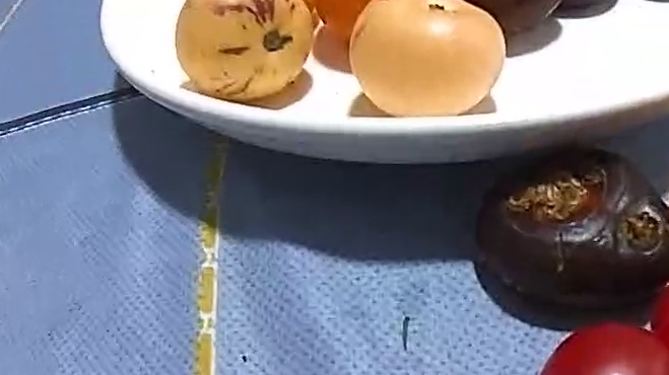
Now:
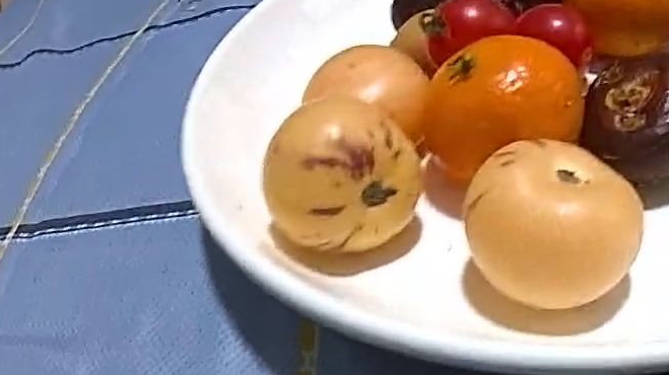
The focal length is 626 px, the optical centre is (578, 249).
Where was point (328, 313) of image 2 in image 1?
[236, 117]
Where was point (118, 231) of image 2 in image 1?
[33, 131]
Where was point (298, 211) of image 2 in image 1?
[209, 52]
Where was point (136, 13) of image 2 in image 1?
out of view
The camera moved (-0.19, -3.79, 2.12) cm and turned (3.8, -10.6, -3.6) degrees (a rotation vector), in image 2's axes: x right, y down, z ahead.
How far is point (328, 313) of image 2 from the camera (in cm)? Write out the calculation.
Same point in image 1: (236, 117)
Lens distortion: too large to triangulate
Depth by eye ≈ 11.6 cm
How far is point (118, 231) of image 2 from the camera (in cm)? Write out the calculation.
Same point in image 1: (33, 131)
Lens distortion: too large to triangulate
Depth by eye ≈ 18.1 cm
